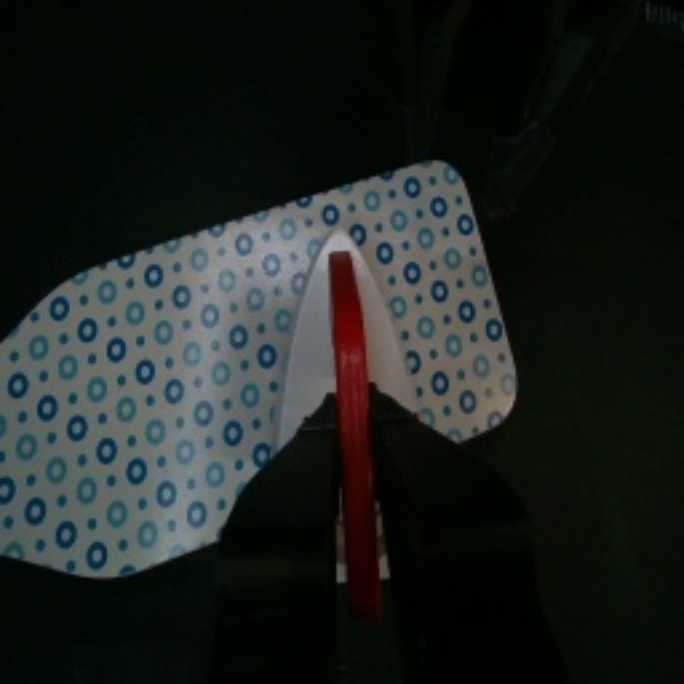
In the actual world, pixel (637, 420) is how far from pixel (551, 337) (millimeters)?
61
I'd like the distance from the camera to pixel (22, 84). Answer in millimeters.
228
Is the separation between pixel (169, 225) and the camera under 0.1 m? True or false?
false
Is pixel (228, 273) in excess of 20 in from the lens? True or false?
false
